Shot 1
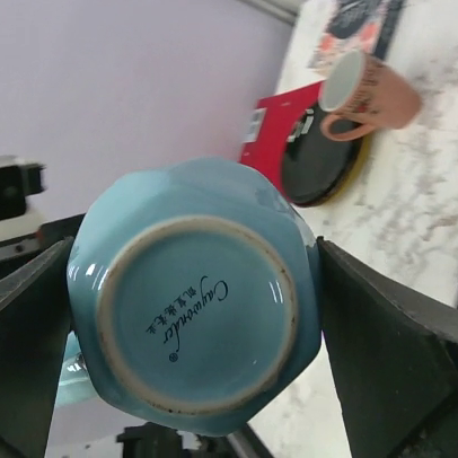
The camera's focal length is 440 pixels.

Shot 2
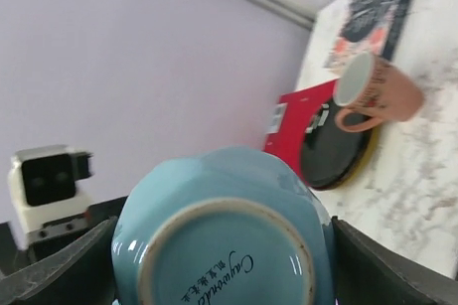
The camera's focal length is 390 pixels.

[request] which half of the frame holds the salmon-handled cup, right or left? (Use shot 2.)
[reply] Right.
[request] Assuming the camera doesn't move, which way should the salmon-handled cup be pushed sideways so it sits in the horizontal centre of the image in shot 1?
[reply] Left.
